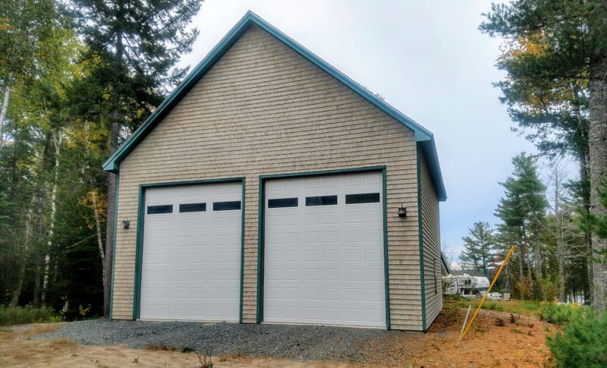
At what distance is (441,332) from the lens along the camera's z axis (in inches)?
328

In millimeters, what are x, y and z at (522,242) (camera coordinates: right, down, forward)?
(19465, 5195, 37375)

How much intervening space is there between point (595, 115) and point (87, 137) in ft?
65.4

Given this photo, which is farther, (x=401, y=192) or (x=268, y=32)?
(x=268, y=32)

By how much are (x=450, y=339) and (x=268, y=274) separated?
4.08 m

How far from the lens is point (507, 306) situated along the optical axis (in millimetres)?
15062

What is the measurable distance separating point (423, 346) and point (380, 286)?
193 centimetres

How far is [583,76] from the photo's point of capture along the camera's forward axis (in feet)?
34.4

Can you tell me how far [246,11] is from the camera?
10570 millimetres

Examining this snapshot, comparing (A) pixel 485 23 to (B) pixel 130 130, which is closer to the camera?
(A) pixel 485 23

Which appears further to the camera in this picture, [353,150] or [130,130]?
[130,130]

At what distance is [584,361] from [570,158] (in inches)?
405

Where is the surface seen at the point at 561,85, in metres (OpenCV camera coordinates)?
(6.45, -2.47, 10.53)

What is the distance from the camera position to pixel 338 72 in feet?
31.2

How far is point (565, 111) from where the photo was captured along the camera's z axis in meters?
16.2

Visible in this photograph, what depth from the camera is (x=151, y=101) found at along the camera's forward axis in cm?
1672

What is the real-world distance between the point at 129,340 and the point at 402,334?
5.15m

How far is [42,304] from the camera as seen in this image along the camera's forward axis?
16.9 m

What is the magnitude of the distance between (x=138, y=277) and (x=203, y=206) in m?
2.50

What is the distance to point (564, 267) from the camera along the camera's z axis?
34.5 metres

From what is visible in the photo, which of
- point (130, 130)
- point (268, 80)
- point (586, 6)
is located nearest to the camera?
point (586, 6)

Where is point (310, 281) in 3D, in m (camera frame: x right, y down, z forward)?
(0.16, 2.17, 9.30)

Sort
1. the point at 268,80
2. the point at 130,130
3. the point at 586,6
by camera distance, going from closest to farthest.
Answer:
the point at 586,6 → the point at 268,80 → the point at 130,130
